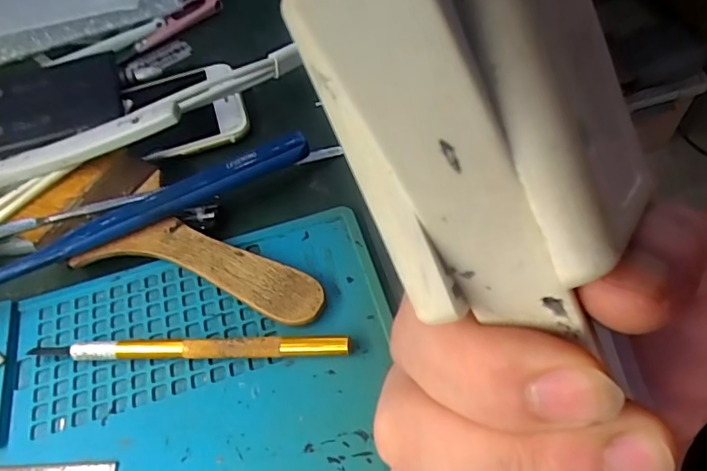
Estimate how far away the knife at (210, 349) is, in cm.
20.8
